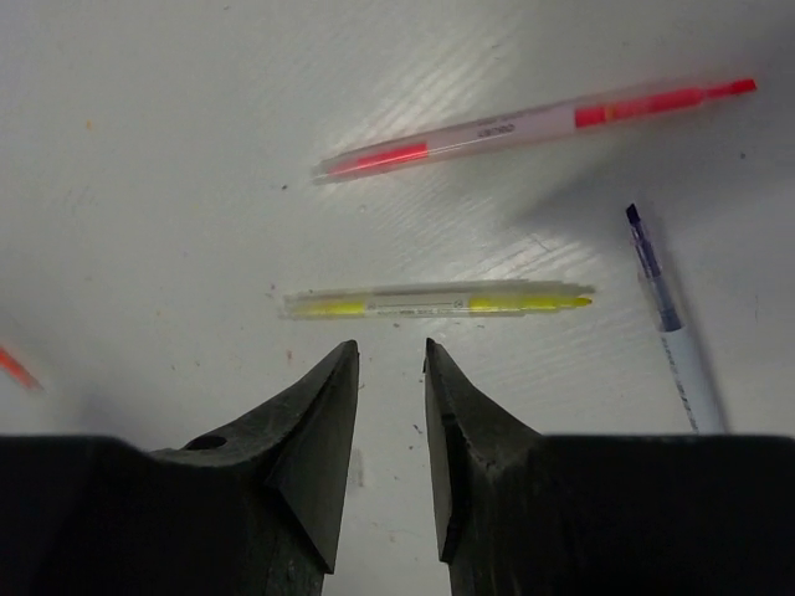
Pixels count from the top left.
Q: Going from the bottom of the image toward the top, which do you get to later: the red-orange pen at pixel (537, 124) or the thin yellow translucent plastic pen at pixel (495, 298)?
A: The red-orange pen.
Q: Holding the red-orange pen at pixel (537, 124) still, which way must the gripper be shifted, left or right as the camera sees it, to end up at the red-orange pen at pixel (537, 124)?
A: Right.
